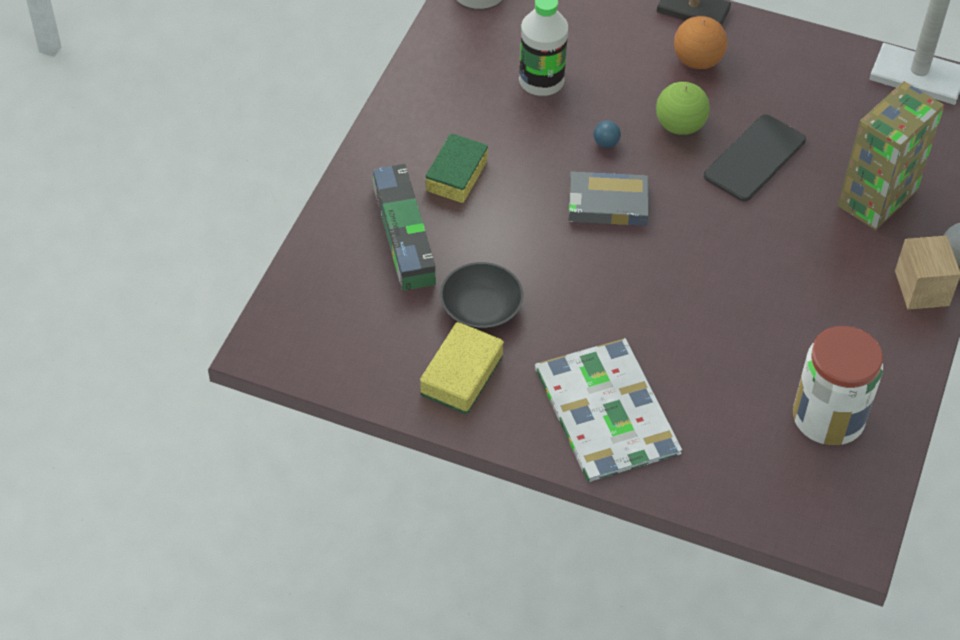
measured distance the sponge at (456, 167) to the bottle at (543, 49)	0.21 metres
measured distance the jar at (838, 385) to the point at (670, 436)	0.22 metres
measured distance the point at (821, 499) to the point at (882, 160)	0.46 metres
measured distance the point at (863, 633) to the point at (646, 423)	1.00 metres
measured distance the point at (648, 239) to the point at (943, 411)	1.12 metres
